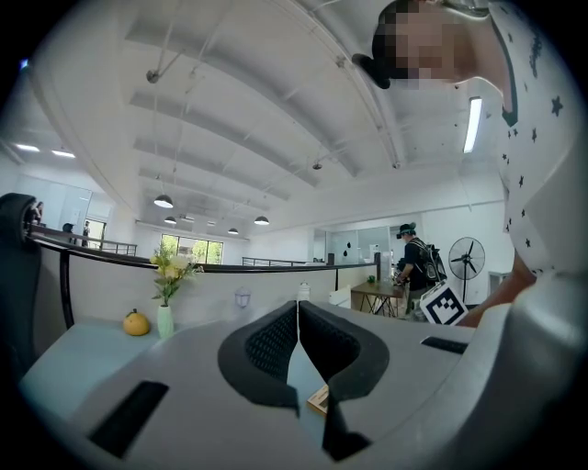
Q: Guess how far the point at [328, 184] is from the lens. Report lengths in m. Return JSON.
A: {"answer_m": 4.38}
Q: depth of the point at [375, 260]
Report lengths in m. Return JSON.
A: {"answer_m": 3.09}
Q: Estimate how far from the lens the point at [390, 152] is. Report lengths in m. Return JSON.
A: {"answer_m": 2.41}
